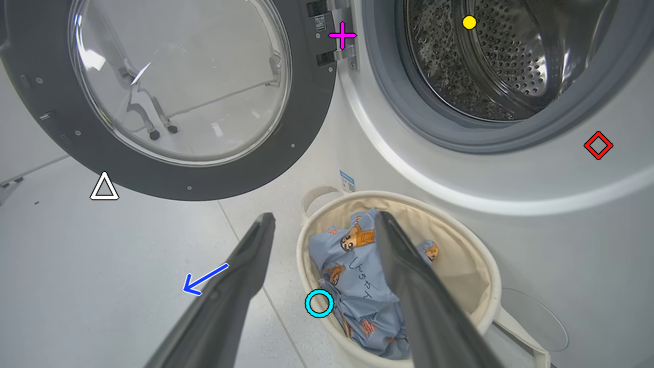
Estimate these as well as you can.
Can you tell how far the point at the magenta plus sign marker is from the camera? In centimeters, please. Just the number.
44.1
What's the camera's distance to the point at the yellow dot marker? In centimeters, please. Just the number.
52.6
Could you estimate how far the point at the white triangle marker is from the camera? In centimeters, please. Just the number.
129.1
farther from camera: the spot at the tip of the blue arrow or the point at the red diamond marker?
spot at the tip of the blue arrow
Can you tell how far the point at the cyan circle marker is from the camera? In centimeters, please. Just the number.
32.9
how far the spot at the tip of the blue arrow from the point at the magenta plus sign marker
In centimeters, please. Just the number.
71.4
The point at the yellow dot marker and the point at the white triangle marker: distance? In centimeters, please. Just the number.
169.5
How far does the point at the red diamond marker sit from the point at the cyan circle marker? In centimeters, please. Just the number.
34.9
